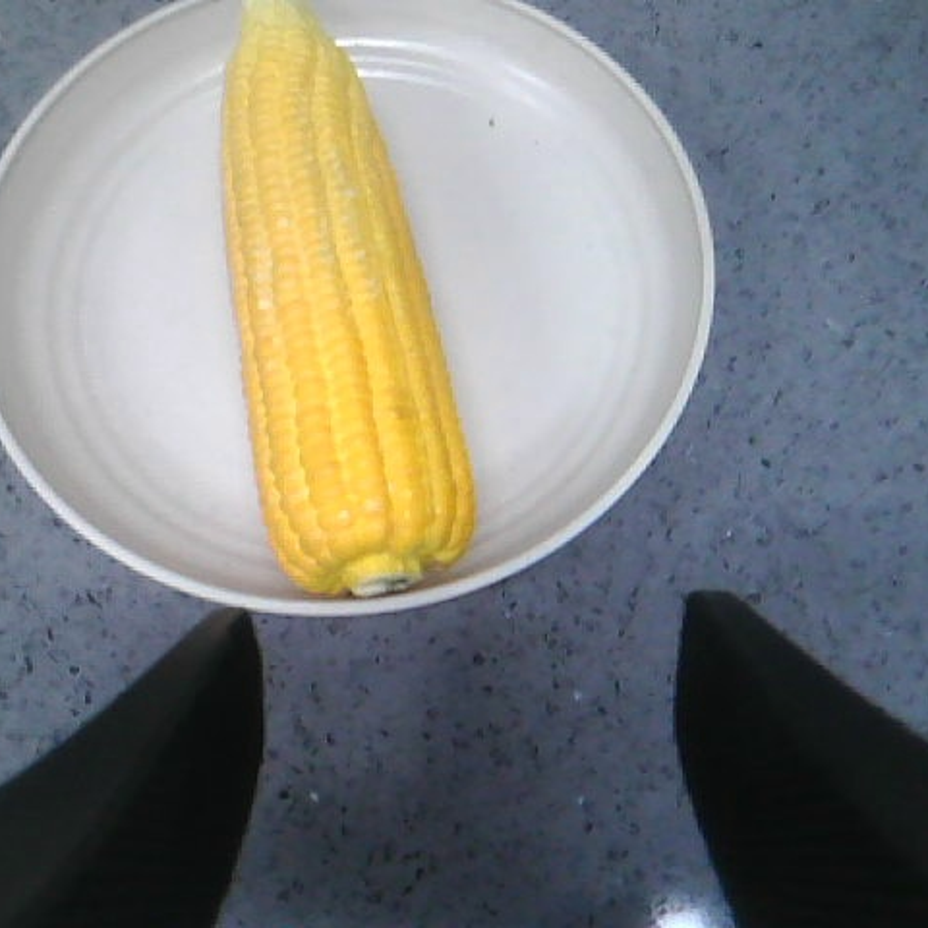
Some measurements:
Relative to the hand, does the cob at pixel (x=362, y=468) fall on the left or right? left
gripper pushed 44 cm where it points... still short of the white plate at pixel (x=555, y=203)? Nope.
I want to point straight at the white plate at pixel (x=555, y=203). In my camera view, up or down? up
